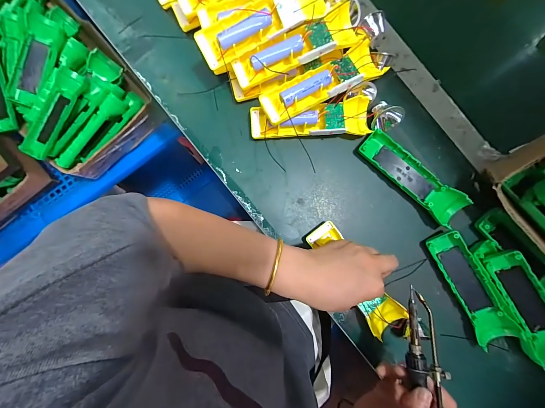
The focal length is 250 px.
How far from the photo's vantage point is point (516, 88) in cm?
47.6

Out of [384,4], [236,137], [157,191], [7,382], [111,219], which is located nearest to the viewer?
[7,382]

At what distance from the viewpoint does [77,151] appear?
46.4cm

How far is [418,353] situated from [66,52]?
0.690 metres

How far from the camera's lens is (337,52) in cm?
33.0

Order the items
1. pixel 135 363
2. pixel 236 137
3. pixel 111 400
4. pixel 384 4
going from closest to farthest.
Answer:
pixel 111 400, pixel 135 363, pixel 236 137, pixel 384 4

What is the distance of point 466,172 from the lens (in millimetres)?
374

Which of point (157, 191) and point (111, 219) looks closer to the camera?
point (111, 219)

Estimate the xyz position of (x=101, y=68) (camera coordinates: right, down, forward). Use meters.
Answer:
(-0.324, -0.256, 0.482)

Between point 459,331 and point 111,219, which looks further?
point 459,331

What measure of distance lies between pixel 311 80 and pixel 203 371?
316 mm

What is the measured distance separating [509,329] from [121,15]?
0.689m

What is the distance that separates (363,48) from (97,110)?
17.69 inches

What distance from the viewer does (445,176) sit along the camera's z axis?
1.245 ft

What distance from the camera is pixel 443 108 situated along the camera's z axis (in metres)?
0.377

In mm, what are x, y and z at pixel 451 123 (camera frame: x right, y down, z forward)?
(265, -119, 376)

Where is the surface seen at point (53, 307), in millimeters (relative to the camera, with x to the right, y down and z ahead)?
(-116, 55, 134)

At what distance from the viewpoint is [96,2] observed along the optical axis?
36.5 cm

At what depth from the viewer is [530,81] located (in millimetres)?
459

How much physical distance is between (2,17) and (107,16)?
0.867 ft

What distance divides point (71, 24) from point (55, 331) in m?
0.631

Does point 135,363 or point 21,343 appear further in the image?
point 135,363

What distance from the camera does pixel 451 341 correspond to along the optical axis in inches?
14.76
